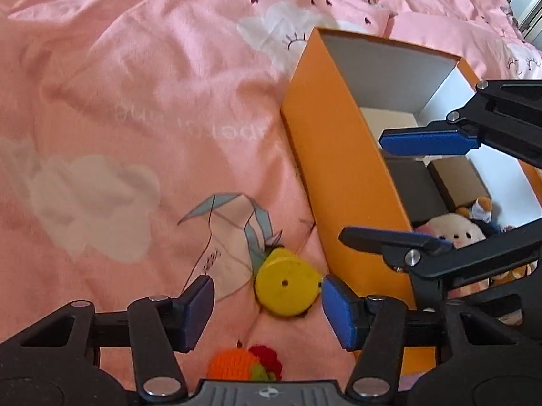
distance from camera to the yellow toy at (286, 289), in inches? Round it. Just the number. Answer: 11
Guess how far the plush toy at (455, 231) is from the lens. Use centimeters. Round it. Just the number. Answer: 29
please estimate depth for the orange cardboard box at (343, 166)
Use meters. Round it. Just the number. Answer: 0.28
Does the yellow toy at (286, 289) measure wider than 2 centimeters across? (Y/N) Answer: Y.
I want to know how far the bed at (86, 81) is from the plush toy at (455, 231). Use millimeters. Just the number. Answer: 367
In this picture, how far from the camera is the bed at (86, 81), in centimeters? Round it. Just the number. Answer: 29
